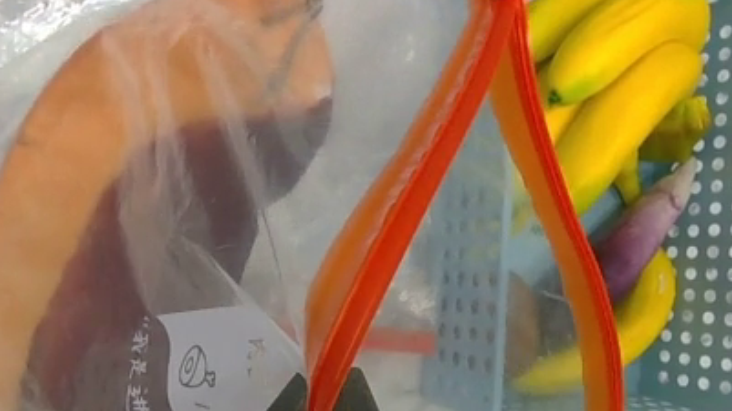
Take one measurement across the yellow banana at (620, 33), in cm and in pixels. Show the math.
Actual size ~ 3.5 cm
Edges: (607, 1), (633, 63)
Size in the image = sqrt((633 - 607)**2 + (63 - 1)**2) = 67 px
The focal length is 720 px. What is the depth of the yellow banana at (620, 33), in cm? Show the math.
Distance = focal length * actual size / size in the image = 720 * 3.5 / 67 = 37.6 cm
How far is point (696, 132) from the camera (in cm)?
46.6
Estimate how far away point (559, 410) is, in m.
0.41
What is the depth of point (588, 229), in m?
0.49
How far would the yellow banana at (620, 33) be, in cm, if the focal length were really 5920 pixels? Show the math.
Distance = focal length * actual size / size in the image = 5920 * 3.5 / 67 = 309.3 cm
